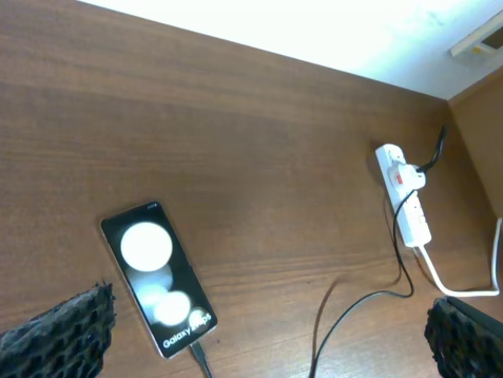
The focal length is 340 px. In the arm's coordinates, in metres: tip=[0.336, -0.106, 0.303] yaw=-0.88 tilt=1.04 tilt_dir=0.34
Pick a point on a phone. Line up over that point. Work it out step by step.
Phone: pixel (173, 302)
Spot straight below the gripper: (111, 352)
Error right in the image ≈ 0.052 m
Error up in the image ≈ 0.053 m
Image right, in the arm's axes = (cos(yaw), sin(yaw)) = (cos(-0.88), sin(-0.88)) = (0.637, -0.771)
Image up, in the arm's axes = (-sin(yaw), cos(yaw)) = (0.771, 0.637)
Move = error right · image right + error up · image up = 0.052 · (0.637, -0.771) + 0.053 · (0.771, 0.637) = (0.074, -0.006) m
New position = tip + move = (0.336, -0.106) + (0.074, -0.006) = (0.410, -0.112) m
Distance to move = √(0.074² + (-0.006)²) = 0.074 m
Already lined up (within 0.02 m)? 0.074 ≥ 0.02, so no
